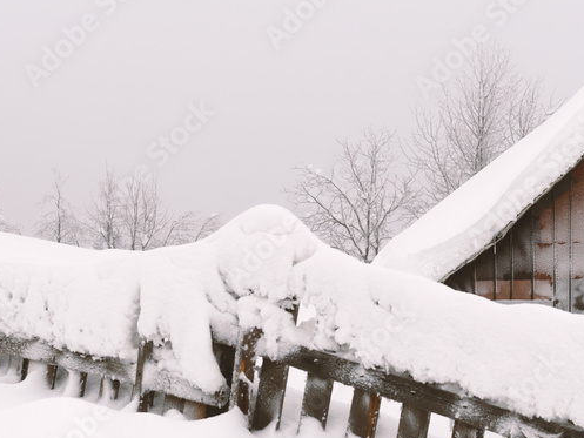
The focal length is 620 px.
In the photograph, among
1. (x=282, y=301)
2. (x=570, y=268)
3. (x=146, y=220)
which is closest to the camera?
(x=282, y=301)

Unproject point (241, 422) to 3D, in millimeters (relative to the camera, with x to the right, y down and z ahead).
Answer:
(-196, 831, 2612)

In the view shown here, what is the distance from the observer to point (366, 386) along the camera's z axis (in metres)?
2.41

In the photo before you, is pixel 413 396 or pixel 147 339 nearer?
pixel 413 396

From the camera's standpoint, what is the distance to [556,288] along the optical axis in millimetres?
6726

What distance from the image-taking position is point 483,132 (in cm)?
2359

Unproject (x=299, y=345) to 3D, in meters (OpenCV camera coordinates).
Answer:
(0.04, 0.51, 2.53)

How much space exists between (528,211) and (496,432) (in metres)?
5.15

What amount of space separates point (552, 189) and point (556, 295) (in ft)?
4.02

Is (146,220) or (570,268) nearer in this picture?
(570,268)

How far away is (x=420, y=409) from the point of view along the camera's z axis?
233 centimetres

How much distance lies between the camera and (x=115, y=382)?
320 cm

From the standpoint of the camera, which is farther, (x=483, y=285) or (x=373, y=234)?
(x=373, y=234)

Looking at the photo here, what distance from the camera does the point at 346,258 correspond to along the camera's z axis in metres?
2.55

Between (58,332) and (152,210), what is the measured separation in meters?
41.7

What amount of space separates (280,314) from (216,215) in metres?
40.3

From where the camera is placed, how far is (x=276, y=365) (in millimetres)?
2597

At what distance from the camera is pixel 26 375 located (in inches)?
146

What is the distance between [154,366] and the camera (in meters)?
2.81

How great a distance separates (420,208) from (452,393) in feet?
88.5

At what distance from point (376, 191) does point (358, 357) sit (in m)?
28.1

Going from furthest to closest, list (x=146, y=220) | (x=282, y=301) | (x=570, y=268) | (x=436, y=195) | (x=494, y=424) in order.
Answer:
(x=146, y=220), (x=436, y=195), (x=570, y=268), (x=282, y=301), (x=494, y=424)

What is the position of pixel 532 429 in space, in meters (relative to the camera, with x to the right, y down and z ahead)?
(0.87, 0.77, 2.14)
